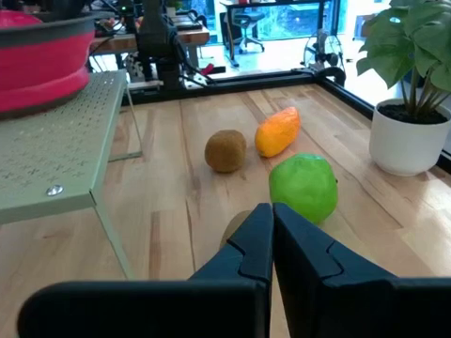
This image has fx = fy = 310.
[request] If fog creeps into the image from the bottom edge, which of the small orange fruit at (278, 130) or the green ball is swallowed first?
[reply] the green ball
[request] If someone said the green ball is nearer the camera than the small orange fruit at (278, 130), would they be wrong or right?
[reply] right
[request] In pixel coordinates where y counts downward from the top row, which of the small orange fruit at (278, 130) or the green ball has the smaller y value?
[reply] the small orange fruit
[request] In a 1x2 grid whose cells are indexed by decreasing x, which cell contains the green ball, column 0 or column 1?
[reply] column 0
